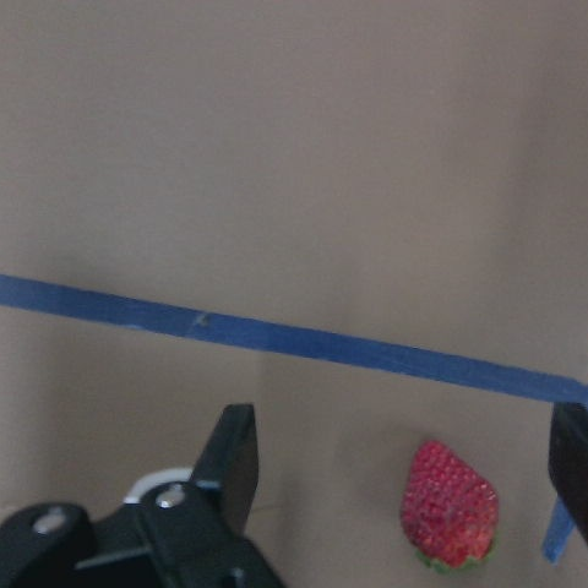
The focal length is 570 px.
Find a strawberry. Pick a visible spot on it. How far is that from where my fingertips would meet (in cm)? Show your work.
Where the fingertips would meet: at (402, 431), depth ≈ 15.9 cm
Strawberry: at (451, 502), depth ≈ 17.8 cm
Forward = object depth - fingertip depth = 17.8 - 15.9 = 1.9 cm
Right of the fingertips ≈ 1.6 cm
Down from the fingertips ≈ 2.7 cm
Straight-line distance = √(forward² + right² + down²) = √(1.9² + 1.6² + 2.7²) = 3.7 cm
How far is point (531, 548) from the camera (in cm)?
20.8
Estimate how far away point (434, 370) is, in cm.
19.5
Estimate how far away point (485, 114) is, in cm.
18.4
